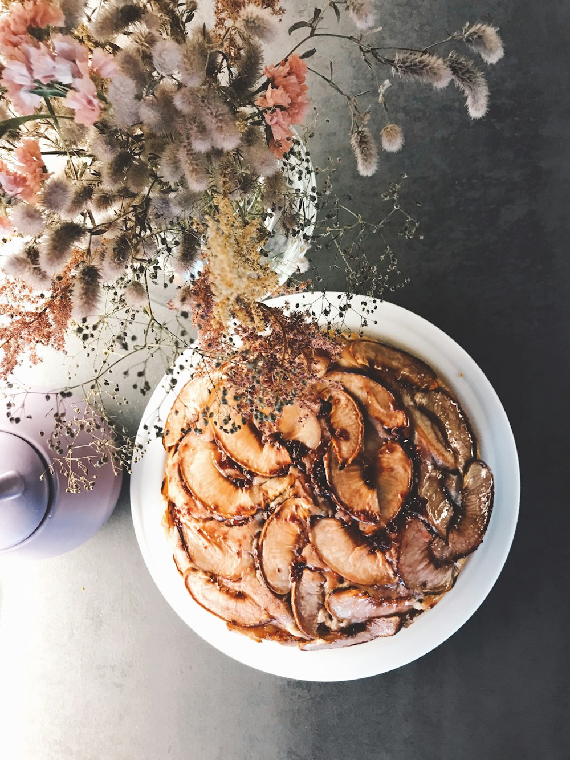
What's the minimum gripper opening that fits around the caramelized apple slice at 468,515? ~2.4 cm
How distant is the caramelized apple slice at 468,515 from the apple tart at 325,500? ~10.3 cm
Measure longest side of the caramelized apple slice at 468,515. ~7.2 cm
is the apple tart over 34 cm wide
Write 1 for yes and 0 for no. 0
